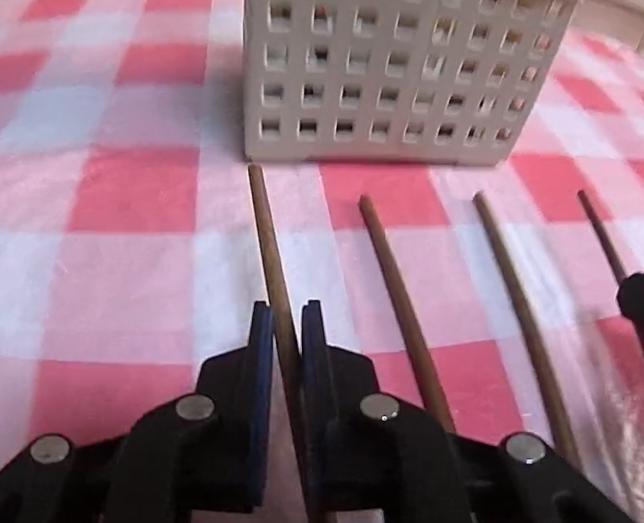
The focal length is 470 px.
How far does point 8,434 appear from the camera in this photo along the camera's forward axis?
12.2cm

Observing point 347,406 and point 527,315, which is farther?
point 527,315

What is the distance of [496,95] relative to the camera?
0.658 ft

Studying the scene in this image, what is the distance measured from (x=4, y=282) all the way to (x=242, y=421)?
0.137 m

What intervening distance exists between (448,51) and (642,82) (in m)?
0.375

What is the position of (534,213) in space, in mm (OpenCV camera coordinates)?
(110, -22, 225)

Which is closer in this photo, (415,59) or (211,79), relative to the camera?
(415,59)

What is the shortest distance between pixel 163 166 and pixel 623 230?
9.80 inches

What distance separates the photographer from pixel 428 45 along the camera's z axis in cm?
17.5

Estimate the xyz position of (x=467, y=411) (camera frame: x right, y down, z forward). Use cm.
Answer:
(5.1, 5.4, 15.5)

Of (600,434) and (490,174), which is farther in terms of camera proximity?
(490,174)

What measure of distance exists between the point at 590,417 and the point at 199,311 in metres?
0.156

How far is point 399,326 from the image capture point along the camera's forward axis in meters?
0.174

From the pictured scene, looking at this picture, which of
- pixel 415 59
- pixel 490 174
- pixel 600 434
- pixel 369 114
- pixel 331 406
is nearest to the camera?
pixel 331 406

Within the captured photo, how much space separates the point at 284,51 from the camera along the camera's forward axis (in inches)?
6.77

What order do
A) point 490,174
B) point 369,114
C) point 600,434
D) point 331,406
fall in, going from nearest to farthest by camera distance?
point 331,406 < point 600,434 < point 369,114 < point 490,174

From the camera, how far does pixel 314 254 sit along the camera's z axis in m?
0.189

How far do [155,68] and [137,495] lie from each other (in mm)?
268

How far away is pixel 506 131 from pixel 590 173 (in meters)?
0.082

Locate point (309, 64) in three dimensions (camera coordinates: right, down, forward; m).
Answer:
(-0.004, -0.078, 0.177)

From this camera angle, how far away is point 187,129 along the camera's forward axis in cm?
22.6

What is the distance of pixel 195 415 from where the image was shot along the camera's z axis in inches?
2.82

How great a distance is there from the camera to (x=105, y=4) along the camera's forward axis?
31.7 cm
